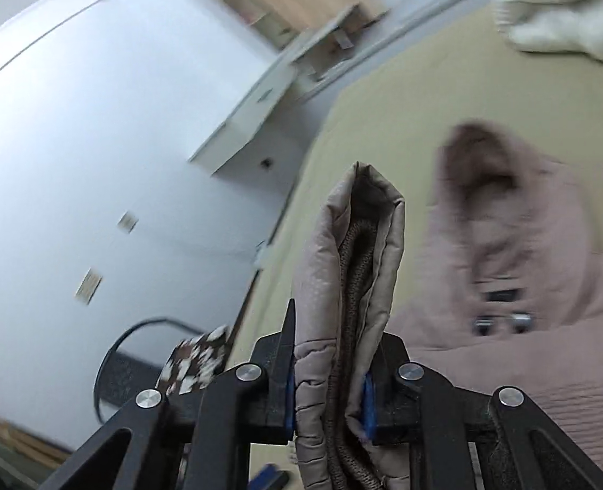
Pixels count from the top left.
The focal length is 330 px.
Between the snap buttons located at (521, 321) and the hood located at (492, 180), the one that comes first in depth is the snap buttons.
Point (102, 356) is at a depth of 156 centimeters.
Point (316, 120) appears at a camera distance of 251 centimeters.
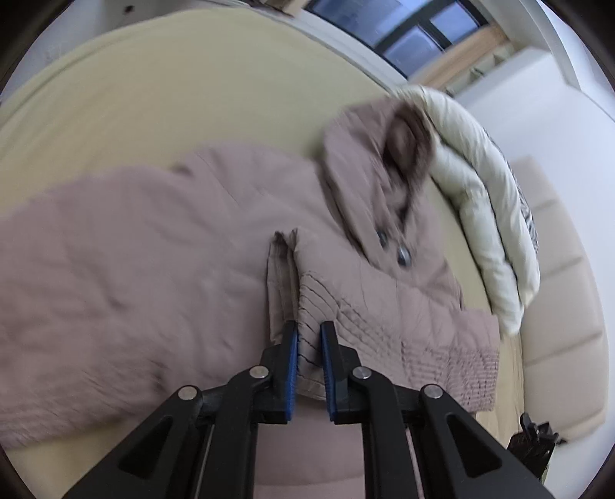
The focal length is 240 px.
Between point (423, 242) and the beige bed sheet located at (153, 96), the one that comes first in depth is the beige bed sheet located at (153, 96).
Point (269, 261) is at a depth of 17 centimeters.
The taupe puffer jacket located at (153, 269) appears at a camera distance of 12 centimeters.
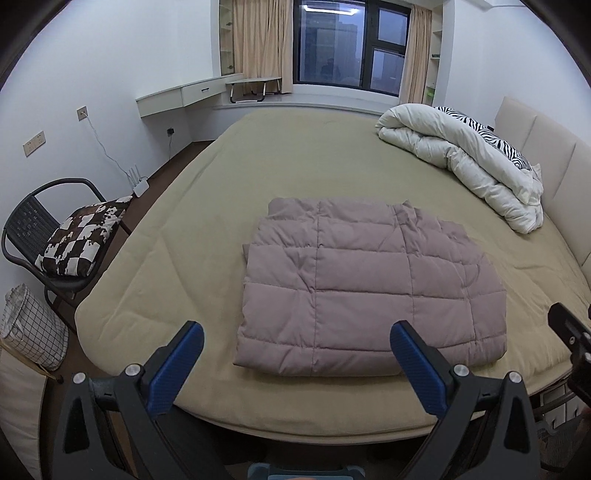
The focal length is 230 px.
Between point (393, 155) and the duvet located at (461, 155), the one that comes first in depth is the duvet located at (461, 155).
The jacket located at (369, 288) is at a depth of 31 centimeters.
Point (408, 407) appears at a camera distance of 26 centimeters.
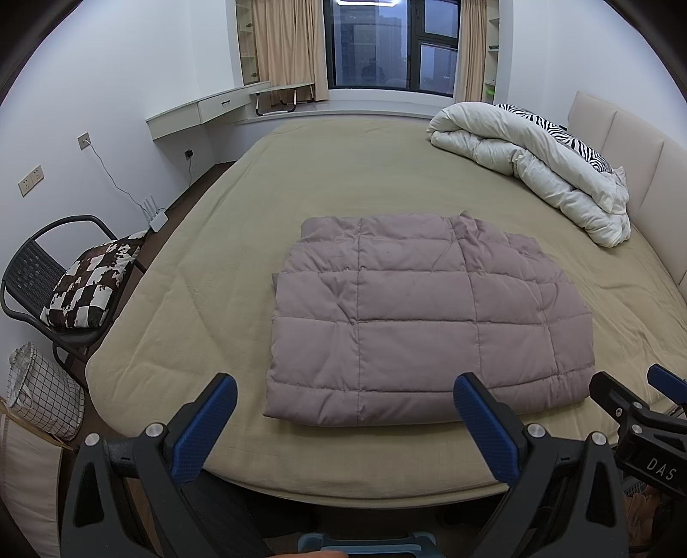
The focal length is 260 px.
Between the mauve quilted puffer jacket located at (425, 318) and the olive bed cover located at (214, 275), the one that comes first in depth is the mauve quilted puffer jacket.
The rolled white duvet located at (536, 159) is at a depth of 68 centimeters.
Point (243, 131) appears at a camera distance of 204 centimeters.
